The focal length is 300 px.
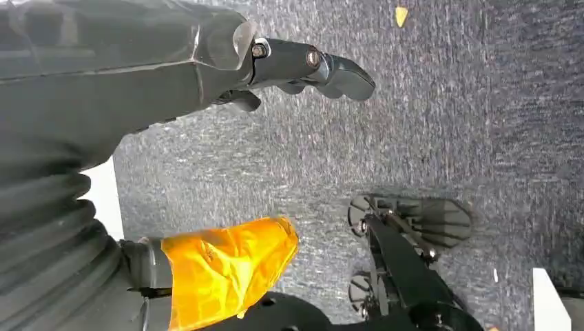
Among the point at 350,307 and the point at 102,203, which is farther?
the point at 102,203

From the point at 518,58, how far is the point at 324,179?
1.379 feet

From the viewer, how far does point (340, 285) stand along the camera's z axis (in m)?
0.711

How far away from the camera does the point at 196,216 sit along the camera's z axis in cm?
96.2

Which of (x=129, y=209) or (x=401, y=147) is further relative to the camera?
(x=129, y=209)

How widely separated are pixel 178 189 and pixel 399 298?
0.855m

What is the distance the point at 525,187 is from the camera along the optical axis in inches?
19.20

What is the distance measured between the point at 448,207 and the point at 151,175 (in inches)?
37.64

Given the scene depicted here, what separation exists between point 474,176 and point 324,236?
0.348m

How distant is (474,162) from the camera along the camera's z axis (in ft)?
1.714

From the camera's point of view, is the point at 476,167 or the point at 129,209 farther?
the point at 129,209

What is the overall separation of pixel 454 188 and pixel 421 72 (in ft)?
0.737

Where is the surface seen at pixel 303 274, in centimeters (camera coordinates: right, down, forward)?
(1.6, 28.0, 76.7)

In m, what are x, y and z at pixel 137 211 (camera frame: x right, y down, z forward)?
(-0.627, 0.173, 1.150)

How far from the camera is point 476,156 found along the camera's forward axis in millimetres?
520

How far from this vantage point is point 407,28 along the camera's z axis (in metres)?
0.553

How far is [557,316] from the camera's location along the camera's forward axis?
399 millimetres

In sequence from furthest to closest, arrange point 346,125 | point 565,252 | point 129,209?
point 129,209, point 346,125, point 565,252

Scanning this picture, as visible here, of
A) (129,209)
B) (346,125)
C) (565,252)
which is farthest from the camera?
(129,209)

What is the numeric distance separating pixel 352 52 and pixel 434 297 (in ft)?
1.633

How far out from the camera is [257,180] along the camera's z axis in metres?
0.802

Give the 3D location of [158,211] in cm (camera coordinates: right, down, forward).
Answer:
(-50.8, 16.1, 107.2)

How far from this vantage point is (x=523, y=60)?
46.9cm
